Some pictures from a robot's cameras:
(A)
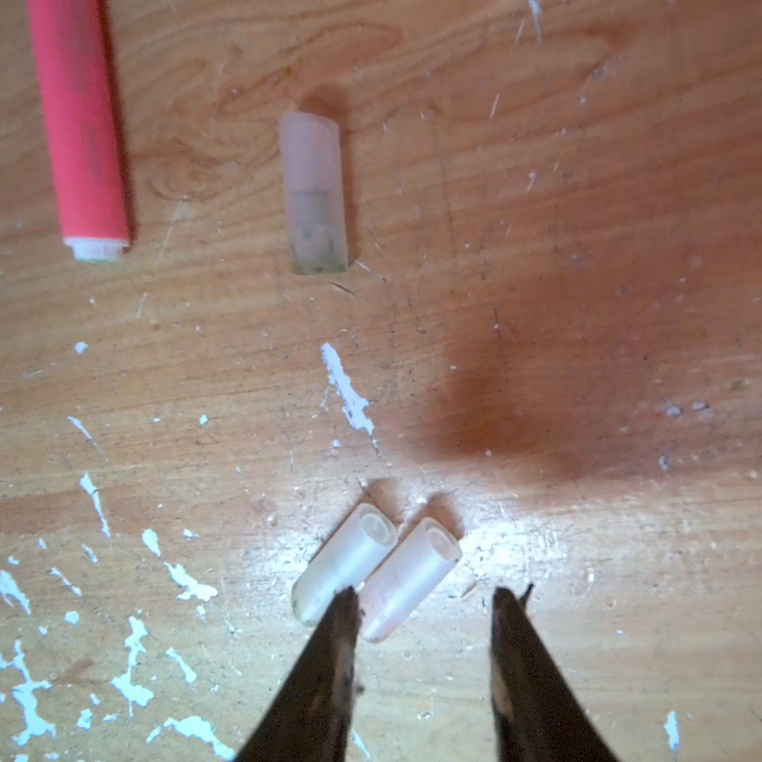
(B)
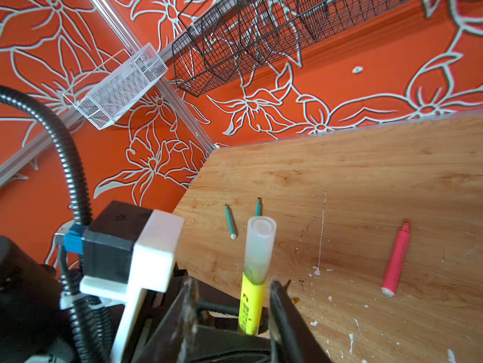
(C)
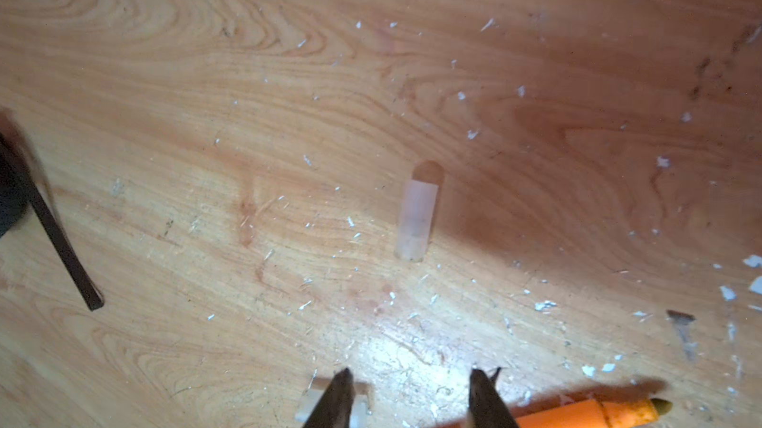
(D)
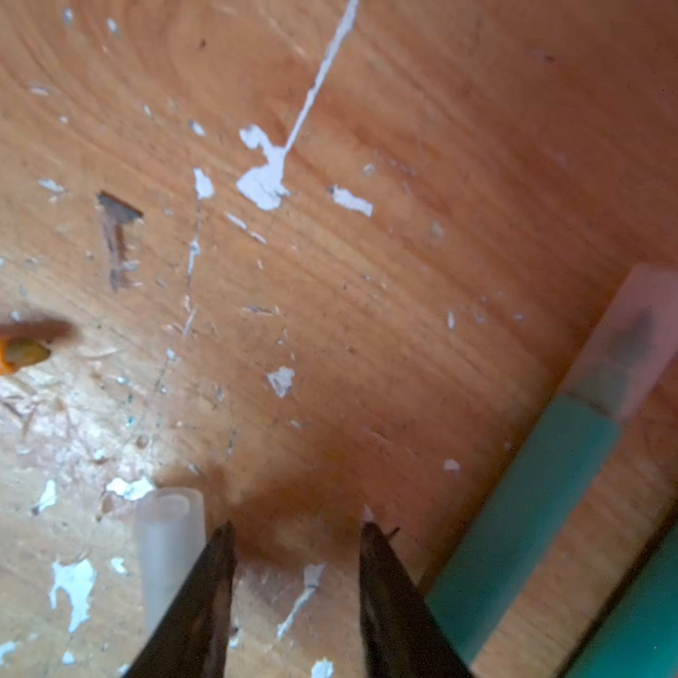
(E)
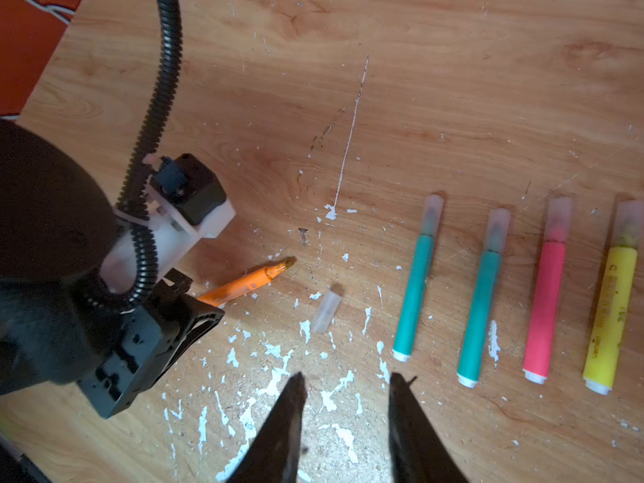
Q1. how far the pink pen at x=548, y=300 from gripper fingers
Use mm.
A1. 186

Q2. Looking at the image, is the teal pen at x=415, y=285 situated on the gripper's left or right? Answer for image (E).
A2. right

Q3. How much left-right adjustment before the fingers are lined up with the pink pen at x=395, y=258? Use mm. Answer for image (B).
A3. 252 to the right

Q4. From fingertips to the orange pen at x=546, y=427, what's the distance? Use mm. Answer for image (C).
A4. 88

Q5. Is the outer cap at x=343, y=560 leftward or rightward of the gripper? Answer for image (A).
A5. left

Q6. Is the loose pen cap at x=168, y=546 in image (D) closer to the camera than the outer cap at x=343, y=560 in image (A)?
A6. yep

